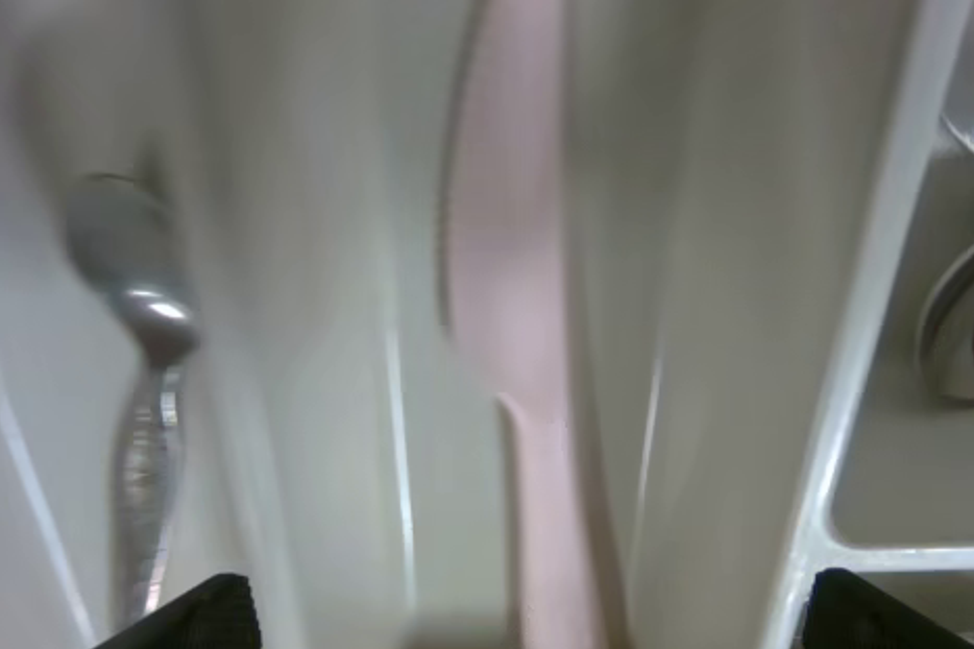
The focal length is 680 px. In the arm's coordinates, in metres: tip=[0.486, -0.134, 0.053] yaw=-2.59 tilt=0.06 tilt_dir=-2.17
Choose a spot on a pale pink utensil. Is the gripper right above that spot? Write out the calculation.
Pale pink utensil: pixel (503, 193)
Going straight down, the gripper lands at: (517, 426)
Gap right in the picture ≈ -0.003 m
Gap up in the picture ≈ 0.049 m
Picture right, in the arm's axes = (cos(yaw), sin(yaw)) = (cos(-2.59), sin(-2.59)) = (-0.852, -0.524)
Picture up, in the arm's axes = (-sin(yaw), cos(yaw)) = (0.524, -0.852)
Move = gap right × picture right + gap up × picture up = -0.003 × (-0.852, -0.524) + 0.049 × (0.524, -0.852) = (0.028, -0.040) m
Target = tip + move = (0.486, -0.134) + (0.028, -0.040) = (0.514, -0.174) m
Distance to move = √(0.028² + (-0.040)²) = 0.049 m
Lined up (within 0.02 m)? 0.049 ≥ 0.02, so no
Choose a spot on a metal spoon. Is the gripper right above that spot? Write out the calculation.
Metal spoon: pixel (119, 228)
Going straight down, the gripper lands at: (517, 426)
Gap right in the picture ≈ -0.072 m
Gap up in the picture ≈ 0.042 m
Picture right, in the arm's axes = (cos(yaw), sin(yaw)) = (cos(-2.59), sin(-2.59)) = (-0.852, -0.524)
Picture up, in the arm's axes = (-sin(yaw), cos(yaw)) = (0.524, -0.852)
Move = gap right × picture right + gap up × picture up = -0.072 × (-0.852, -0.524) + 0.042 × (0.524, -0.852) = (0.083, 0.002) m
Target = tip + move = (0.486, -0.134) + (0.083, 0.002) = (0.569, -0.132) m
Distance to move = √(0.083² + 0.002²) = 0.083 m
Lined up (within 0.02 m)? 0.083 ≥ 0.02, so no
